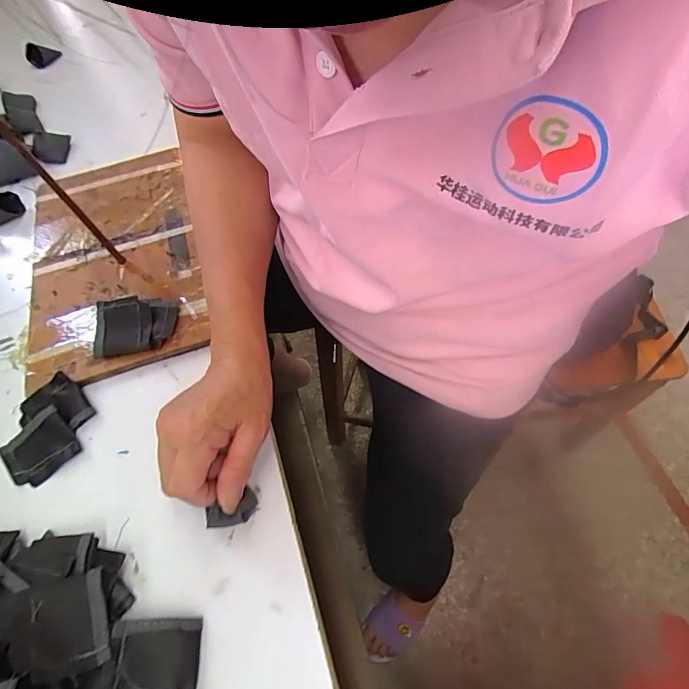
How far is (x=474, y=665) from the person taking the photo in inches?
32.57

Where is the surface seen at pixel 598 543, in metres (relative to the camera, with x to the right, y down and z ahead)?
(0.561, 0.439, 0.946)

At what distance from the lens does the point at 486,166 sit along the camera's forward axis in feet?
0.650

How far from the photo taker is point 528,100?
0.168 metres

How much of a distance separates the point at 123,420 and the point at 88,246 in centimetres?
19.2

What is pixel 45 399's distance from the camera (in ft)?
1.148

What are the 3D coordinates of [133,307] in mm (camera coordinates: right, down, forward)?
(-184, -33, 374)

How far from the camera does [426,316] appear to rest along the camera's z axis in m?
0.365

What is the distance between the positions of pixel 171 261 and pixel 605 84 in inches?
14.49

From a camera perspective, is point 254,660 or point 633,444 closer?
point 254,660

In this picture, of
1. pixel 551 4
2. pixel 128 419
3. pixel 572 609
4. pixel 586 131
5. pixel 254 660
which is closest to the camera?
pixel 551 4

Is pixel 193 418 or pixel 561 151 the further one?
pixel 193 418

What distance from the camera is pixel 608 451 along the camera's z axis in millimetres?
1042

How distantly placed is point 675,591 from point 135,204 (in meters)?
1.194

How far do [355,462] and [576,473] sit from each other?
0.526 metres

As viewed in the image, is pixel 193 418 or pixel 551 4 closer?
pixel 551 4

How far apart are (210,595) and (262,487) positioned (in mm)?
73

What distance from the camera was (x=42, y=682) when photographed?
9.13 inches

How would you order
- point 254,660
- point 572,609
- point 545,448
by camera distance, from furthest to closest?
point 545,448 > point 572,609 > point 254,660

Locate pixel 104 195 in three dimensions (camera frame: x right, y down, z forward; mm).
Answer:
(-262, -163, 470)

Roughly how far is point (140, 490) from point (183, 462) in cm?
7.6

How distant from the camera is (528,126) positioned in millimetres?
174

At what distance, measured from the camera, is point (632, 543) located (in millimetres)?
936
